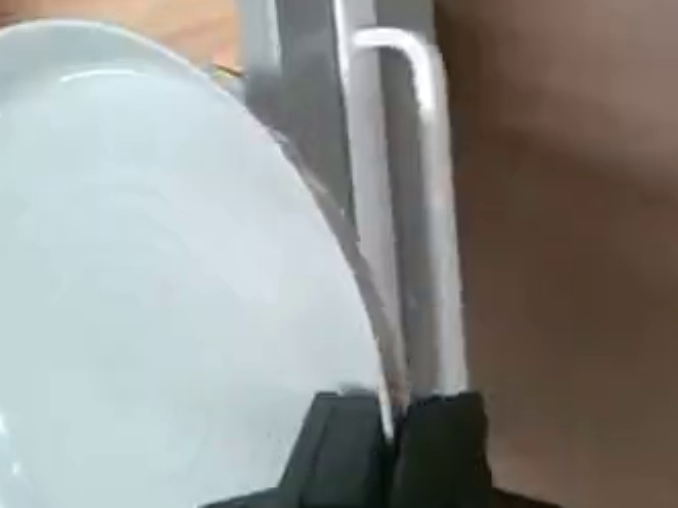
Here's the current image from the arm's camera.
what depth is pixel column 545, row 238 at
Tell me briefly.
Looks like 54.7 centimetres.
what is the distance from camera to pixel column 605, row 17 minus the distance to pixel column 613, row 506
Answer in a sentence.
I'd say -8.8 centimetres.
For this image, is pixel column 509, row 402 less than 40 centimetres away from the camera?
No
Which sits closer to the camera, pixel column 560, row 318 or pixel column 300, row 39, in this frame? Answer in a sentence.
Pretty sure it's pixel column 300, row 39.
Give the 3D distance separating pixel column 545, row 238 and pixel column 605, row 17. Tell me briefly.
15.7 centimetres or so.
